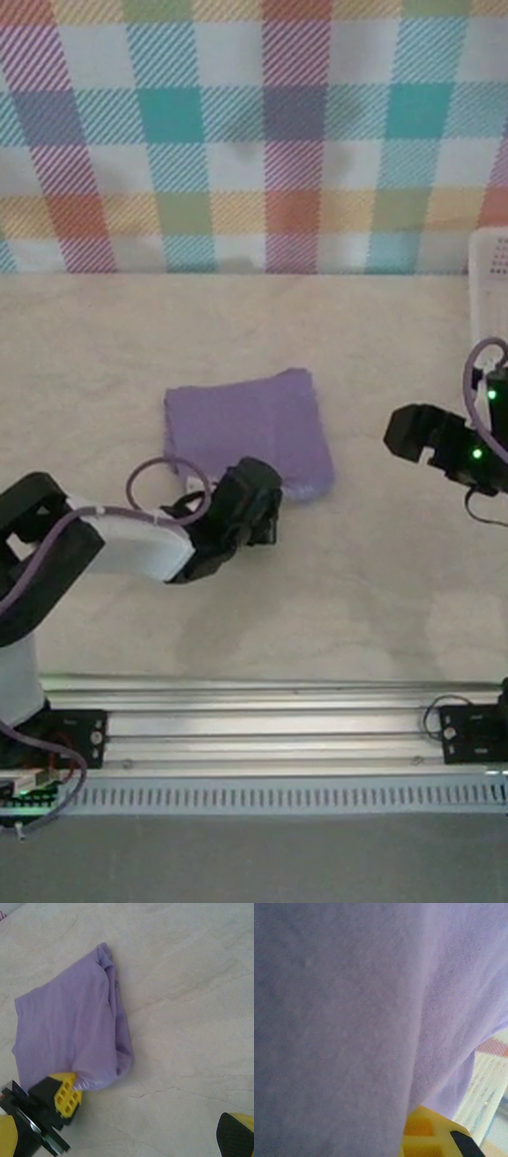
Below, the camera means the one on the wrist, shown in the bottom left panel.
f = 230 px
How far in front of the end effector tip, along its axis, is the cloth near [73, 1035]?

Still 26.5 cm.

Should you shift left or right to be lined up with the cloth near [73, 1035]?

My answer: left.

